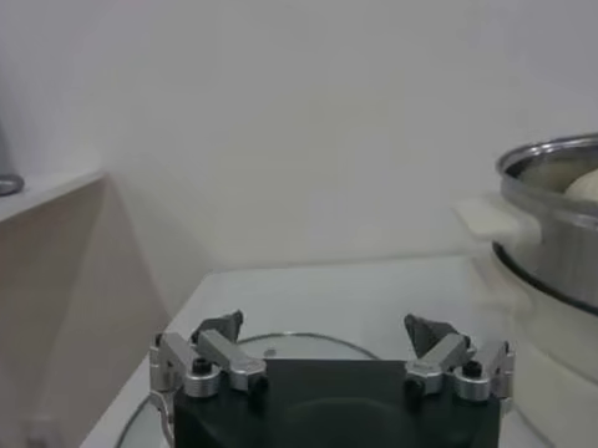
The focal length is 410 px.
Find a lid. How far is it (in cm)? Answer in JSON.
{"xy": [289, 345], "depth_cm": 51.8}
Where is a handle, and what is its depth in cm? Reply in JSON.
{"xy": [495, 220], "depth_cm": 31.1}
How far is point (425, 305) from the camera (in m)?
0.570
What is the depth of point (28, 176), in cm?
75.3
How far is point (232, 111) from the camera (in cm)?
68.0
